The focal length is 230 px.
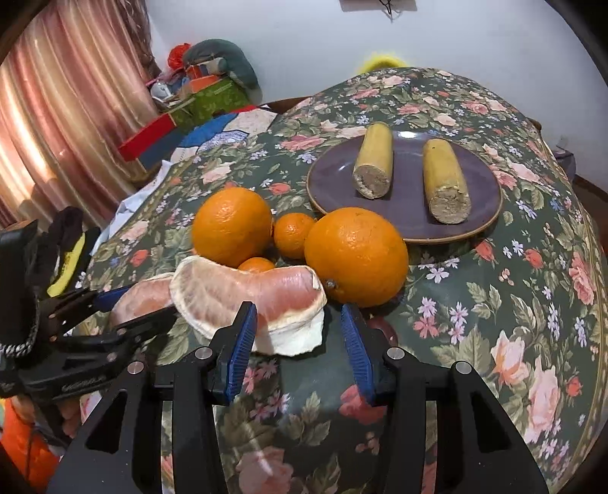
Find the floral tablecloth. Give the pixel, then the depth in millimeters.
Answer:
[494, 303], 113 millimeters

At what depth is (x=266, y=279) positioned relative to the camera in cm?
13.3

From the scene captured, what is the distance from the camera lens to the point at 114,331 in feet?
0.386

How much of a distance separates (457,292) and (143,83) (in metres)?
2.108

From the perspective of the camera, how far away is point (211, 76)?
1170 mm

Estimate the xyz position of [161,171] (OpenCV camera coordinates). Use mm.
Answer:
(-484, -289, 706)

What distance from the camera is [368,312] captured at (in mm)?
140

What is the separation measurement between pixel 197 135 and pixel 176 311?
93.5cm

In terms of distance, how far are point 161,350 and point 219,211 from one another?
0.114 meters

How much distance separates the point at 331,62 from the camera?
3.491 feet

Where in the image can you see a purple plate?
(407, 182)

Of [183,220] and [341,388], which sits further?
[183,220]

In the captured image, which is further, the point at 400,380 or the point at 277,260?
the point at 277,260

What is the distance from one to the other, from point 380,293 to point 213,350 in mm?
87

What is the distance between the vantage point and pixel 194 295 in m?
0.137

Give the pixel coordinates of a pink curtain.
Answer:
(57, 114)

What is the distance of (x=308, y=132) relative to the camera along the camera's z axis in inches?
13.11

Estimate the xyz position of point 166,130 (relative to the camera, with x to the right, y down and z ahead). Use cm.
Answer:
(-61.2, -57.0, 87.3)

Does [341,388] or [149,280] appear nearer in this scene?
[341,388]

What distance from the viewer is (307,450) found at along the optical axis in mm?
91
